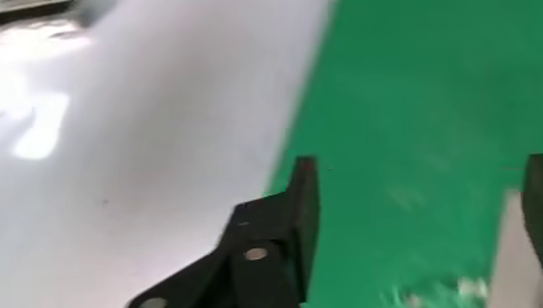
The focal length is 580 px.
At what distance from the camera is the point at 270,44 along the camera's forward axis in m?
0.47

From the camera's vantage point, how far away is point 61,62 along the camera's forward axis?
544 millimetres

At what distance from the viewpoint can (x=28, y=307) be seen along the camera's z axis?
1.452 feet

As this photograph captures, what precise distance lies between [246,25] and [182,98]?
79 millimetres

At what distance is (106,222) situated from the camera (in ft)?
1.48

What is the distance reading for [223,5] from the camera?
19.80 inches

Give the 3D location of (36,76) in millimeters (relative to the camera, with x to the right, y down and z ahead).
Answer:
(-201, -68, 550)

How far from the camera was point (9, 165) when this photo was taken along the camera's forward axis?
513 mm

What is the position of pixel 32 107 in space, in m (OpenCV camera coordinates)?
(-0.198, -0.039, 0.533)

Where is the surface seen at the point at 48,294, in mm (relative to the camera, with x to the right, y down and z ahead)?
(-154, 99, 441)

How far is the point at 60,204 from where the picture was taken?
0.47 meters

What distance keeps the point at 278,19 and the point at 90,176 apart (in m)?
0.19

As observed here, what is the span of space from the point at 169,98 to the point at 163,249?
0.409 ft

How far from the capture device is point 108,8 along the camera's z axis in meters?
0.55

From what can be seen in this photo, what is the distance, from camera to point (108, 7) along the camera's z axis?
55.4 centimetres
